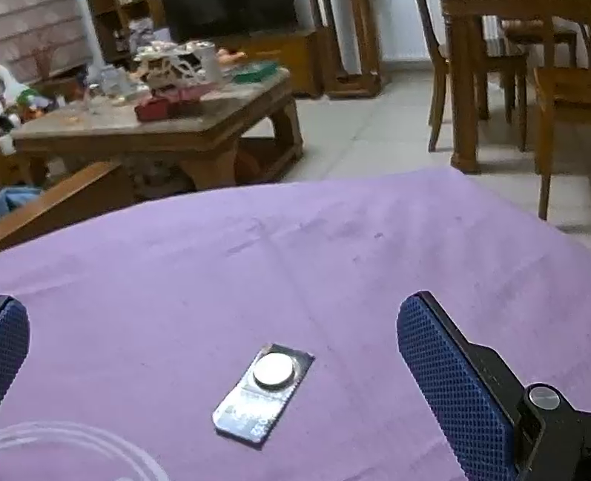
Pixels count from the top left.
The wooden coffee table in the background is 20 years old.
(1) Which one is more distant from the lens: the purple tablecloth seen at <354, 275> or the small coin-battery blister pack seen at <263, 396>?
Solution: purple tablecloth
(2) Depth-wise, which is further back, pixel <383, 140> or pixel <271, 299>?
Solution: pixel <383, 140>
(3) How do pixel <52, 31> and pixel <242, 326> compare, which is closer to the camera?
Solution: pixel <242, 326>
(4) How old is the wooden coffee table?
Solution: The wooden coffee table is 20 years old.
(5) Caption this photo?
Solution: Robot gripper approaching a small shiny packet
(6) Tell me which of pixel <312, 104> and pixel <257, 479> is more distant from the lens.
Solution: pixel <312, 104>
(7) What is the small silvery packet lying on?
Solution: The purple cloth
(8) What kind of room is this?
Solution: It looks like a home living and dining area with a tiled floor.
